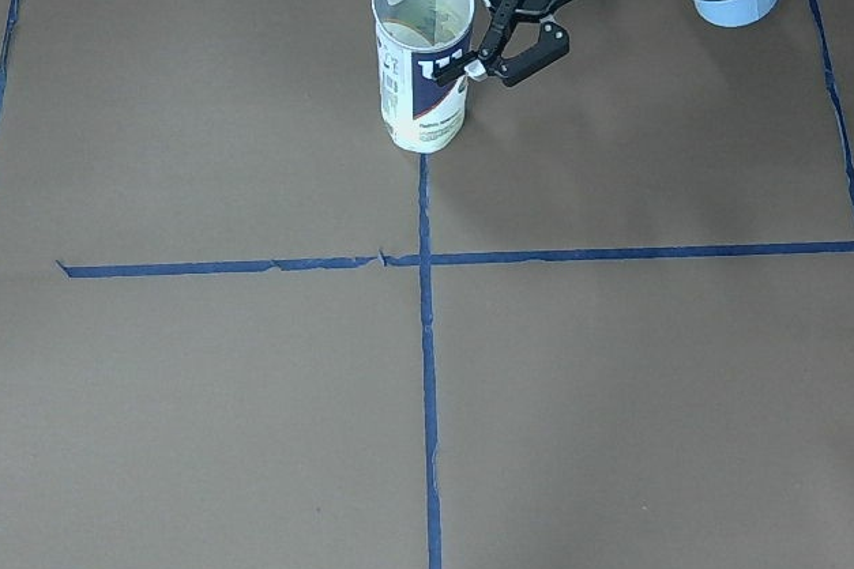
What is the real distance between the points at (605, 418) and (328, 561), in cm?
24.7
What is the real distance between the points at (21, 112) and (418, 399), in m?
0.46
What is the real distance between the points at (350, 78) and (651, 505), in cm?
46.7
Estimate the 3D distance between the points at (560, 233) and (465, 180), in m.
0.10
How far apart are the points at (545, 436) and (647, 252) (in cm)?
18.6
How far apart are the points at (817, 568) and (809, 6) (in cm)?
53.1
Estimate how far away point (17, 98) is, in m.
0.88
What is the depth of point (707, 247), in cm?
85.0
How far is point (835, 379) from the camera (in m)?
0.81
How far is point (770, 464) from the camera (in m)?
0.78
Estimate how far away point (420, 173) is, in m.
0.87
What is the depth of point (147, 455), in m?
0.76
